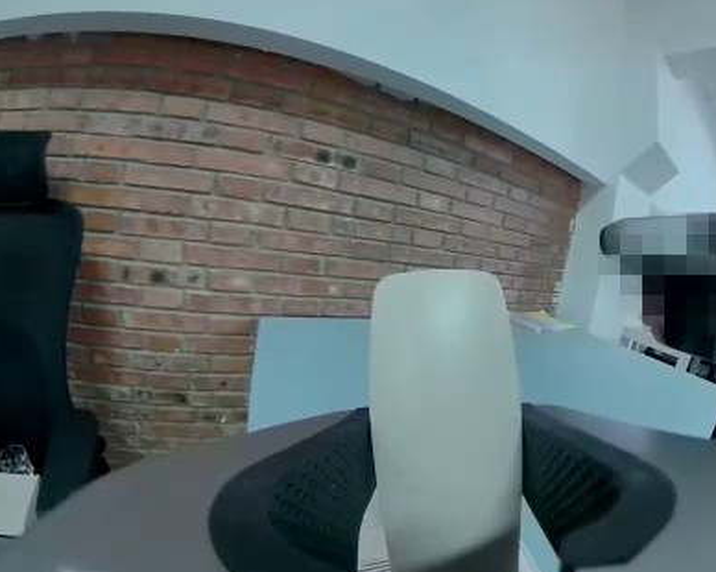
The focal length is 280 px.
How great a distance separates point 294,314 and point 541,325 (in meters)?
0.858

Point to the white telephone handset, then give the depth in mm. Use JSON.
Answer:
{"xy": [440, 432], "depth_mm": 73}

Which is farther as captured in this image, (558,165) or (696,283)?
(558,165)

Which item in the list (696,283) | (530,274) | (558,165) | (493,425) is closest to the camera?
(493,425)

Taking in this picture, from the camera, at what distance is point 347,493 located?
0.074 metres

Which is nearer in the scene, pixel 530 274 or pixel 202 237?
pixel 202 237

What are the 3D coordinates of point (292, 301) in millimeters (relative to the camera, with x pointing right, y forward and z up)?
(-180, 787, -43)

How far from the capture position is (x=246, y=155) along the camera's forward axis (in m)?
0.664

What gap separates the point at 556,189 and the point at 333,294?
1.008m

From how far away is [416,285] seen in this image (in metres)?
0.091

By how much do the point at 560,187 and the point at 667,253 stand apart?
1.161 metres

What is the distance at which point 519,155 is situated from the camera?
33.73 inches

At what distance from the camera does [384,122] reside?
721 mm

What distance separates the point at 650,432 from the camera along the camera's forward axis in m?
0.039

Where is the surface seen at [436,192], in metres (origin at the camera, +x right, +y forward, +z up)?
(0.235, 0.815, 0.293)

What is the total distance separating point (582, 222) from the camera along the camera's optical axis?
986 mm

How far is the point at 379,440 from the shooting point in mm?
85

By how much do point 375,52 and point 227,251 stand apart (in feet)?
1.964
